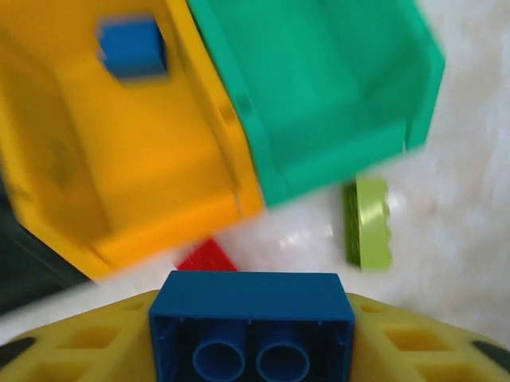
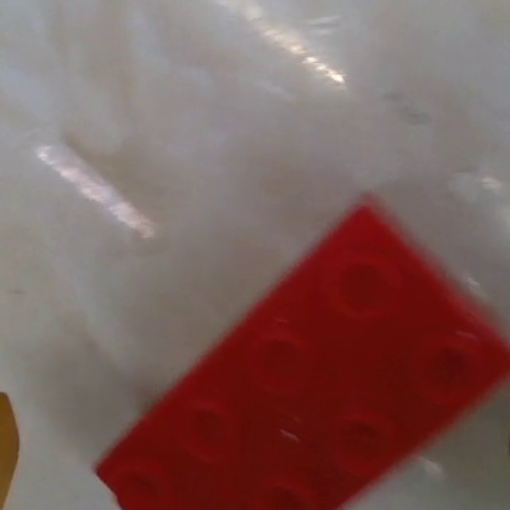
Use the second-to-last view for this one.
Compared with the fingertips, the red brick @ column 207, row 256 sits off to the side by 3.0 centimeters to the left.
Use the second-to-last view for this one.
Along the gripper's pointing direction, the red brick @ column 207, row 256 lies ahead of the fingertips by 10.4 centimeters.
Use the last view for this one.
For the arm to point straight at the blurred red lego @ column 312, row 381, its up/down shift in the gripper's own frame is 1.4 centimeters up.
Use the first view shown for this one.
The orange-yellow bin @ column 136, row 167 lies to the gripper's left.
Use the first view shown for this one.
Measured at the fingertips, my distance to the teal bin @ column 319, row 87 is 20.3 centimeters.
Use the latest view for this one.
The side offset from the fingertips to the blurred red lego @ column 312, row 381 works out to 0.7 centimeters to the right.
